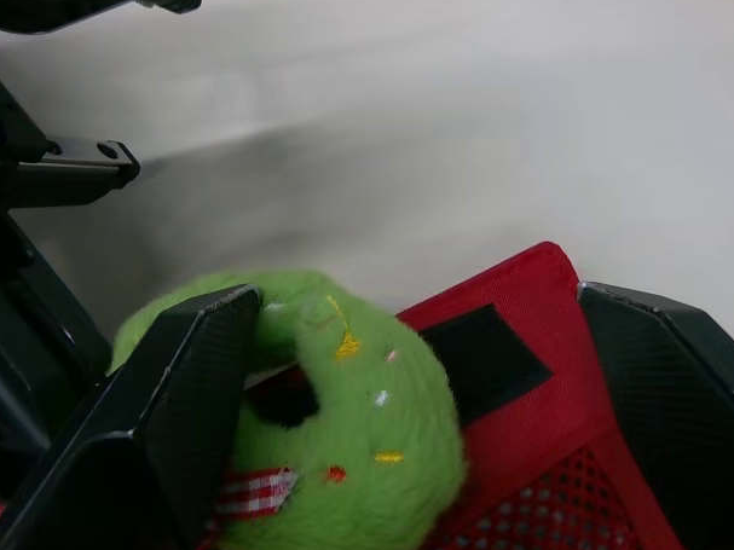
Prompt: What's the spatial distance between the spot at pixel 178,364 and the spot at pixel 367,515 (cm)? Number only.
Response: 3.9

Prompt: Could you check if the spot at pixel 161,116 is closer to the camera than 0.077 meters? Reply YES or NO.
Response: NO.

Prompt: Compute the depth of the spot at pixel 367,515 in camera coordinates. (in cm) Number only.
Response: 7.7

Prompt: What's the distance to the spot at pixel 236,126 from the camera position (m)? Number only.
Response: 0.169

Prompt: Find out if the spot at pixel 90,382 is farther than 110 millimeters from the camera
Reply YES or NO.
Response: NO.

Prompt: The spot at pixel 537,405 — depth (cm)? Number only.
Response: 10.6

